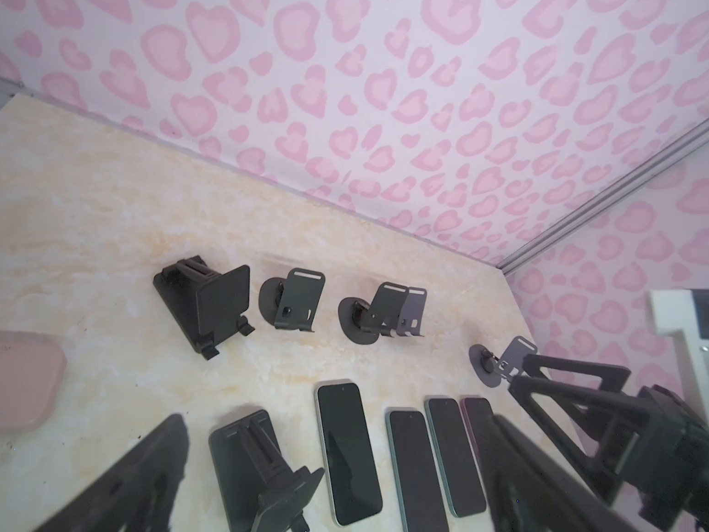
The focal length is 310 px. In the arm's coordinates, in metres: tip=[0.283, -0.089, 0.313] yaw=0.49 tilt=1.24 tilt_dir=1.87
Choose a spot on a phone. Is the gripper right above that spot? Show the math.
Phone: at (355, 490)
Spot straight below the gripper: (173, 512)
Error right in the image ≈ 0.203 m
Error up in the image ≈ 0.024 m
Image right, in the arm's axes = (cos(yaw), sin(yaw)) = (cos(0.49), sin(0.49)) = (0.882, 0.471)
Image up, in the arm's axes = (-sin(yaw), cos(yaw)) = (-0.471, 0.882)
Move = error right * image right + error up * image up = 0.203 * (0.882, 0.471) + 0.024 * (-0.471, 0.882) = (0.168, 0.117) m
Goal = tip + move = (0.283, -0.089) + (0.168, 0.117) = (0.451, 0.028) m
Distance to move = sqrt(0.168^2 + 0.117^2) = 0.205 m
Lined up (within 0.02 m)? 0.205 >= 0.02, so no
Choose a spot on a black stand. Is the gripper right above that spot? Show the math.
Black stand: at (205, 297)
Spot straight below the gripper: (173, 512)
Error right in the image ≈ -0.033 m (as if seen from straight overhead; perspective puts the point's pixel right of the landing spot)
Error up in the image ≈ 0.166 m
Image right, in the arm's axes = (cos(yaw), sin(yaw)) = (cos(0.49), sin(0.49)) = (0.882, 0.471)
Image up, in the arm's axes = (-sin(yaw), cos(yaw)) = (-0.471, 0.882)
Move = error right * image right + error up * image up = -0.033 * (0.882, 0.471) + 0.166 * (-0.471, 0.882) = (-0.107, 0.131) m
Goal = tip + move = (0.283, -0.089) + (-0.107, 0.131) = (0.176, 0.042) m
Distance to move = sqrt((-0.107)^2 + 0.131^2) = 0.169 m
Lined up (within 0.02 m)? 0.169 >= 0.02, so no
